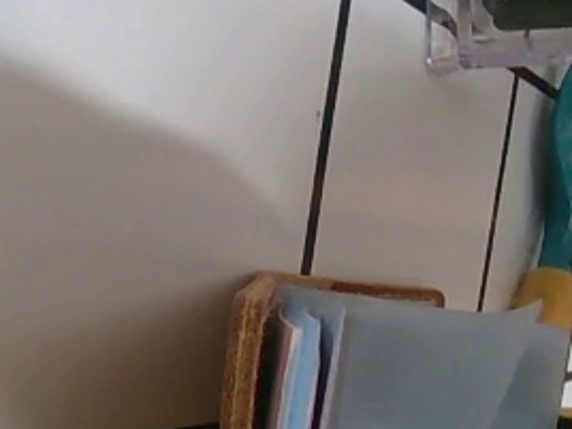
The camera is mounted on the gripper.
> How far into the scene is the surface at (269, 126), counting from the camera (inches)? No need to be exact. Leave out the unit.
7
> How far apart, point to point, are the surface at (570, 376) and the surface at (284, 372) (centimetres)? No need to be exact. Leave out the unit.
25
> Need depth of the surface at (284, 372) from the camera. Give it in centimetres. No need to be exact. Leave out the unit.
14
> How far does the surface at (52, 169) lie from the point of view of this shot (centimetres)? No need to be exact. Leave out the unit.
12
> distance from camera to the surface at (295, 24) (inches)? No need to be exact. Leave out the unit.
7
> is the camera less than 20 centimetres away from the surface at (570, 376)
nope
